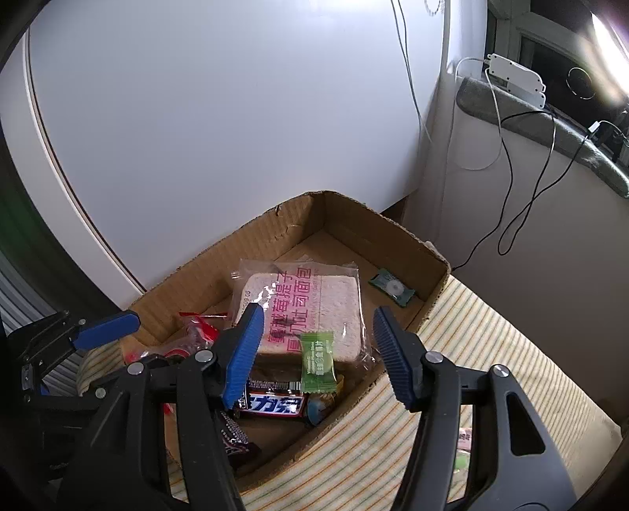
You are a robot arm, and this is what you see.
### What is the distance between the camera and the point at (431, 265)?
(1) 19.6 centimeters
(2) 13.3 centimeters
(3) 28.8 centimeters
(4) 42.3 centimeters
1

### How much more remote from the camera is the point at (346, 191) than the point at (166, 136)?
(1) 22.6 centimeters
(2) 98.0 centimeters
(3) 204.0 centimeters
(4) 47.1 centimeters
1

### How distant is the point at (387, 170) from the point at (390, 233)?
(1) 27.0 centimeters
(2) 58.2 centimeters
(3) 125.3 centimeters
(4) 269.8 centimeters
1

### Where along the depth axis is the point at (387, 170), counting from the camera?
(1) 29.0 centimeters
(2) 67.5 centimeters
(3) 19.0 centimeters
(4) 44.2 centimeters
4

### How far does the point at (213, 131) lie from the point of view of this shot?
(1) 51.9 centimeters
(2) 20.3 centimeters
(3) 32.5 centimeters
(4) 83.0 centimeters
2

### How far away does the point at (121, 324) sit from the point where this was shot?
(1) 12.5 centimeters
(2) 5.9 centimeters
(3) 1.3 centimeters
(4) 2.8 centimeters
1

